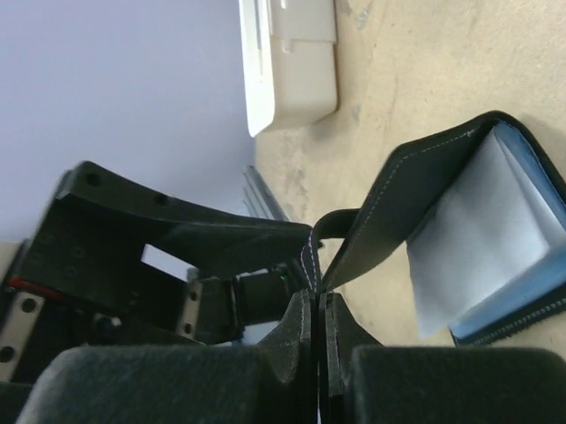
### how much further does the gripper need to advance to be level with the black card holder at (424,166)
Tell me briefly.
About 37 mm, forward only.

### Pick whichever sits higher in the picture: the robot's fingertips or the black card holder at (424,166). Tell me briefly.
The black card holder at (424,166) is higher in the picture.

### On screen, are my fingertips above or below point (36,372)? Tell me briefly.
In the picture, the fingertips are above point (36,372).

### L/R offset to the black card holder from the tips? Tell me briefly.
About 41 mm right, I think.

